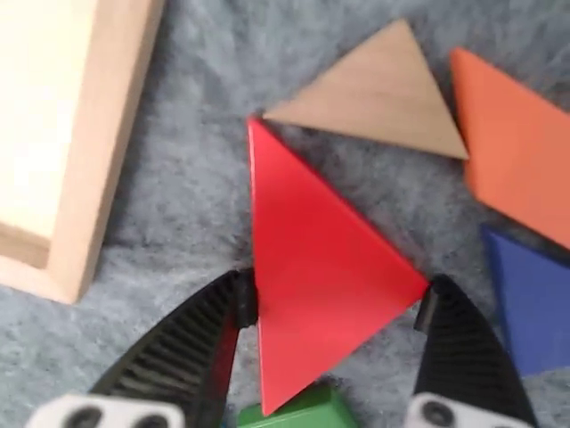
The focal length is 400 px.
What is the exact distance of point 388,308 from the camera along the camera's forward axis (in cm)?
11.0

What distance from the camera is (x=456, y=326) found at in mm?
94

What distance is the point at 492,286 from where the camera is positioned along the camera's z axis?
0.376 feet

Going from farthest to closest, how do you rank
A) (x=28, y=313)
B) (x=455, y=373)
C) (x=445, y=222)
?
(x=28, y=313), (x=445, y=222), (x=455, y=373)

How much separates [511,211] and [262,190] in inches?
2.32

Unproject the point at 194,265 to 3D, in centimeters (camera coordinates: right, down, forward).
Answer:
(-2.5, 1.6, 11.7)

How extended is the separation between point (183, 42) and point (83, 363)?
0.110 metres

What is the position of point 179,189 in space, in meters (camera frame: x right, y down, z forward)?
(-0.027, -0.005, 0.106)

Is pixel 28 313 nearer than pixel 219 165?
No

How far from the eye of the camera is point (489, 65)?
0.083 metres

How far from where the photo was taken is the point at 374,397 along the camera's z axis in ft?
0.446

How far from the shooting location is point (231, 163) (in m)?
0.102

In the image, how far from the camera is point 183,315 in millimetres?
97

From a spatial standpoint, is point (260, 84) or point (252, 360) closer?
point (260, 84)

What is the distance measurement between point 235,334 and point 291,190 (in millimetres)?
41

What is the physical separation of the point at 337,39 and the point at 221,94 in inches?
1.12

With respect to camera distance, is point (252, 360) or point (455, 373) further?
point (252, 360)

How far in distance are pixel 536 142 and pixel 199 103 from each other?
0.248ft

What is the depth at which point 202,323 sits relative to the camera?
9.6cm

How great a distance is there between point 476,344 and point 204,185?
2.91 inches

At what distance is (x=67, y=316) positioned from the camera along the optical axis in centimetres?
12.8

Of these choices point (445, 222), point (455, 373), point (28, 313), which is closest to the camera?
point (455, 373)

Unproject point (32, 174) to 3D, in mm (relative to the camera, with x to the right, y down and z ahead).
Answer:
(-64, -9, 105)
